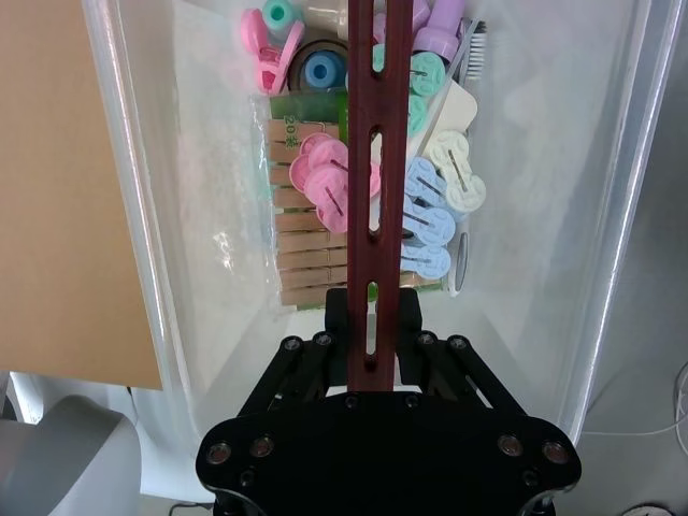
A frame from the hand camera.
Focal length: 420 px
Quick one: depth of the surface at column 55, row 395 in mm? Leave out the unit. Answer: 673
Order the surface at column 510, row 434 and the surface at column 495, row 200 by distance to the camera: which is closest? Answer: surface at column 510, row 434
Work out which of the surface at column 662, row 127 and the surface at column 506, row 23 is closer to the camera. Answer: surface at column 506, row 23
Quick one: the surface at column 24, row 317 or the surface at column 628, row 418, which is farther out from the camera? Answer: surface at column 628, row 418
If I drew a straight line from the surface at column 628, row 418 to the surface at column 662, row 127, how long would it be in mm? Leave out the unit. Answer: 763
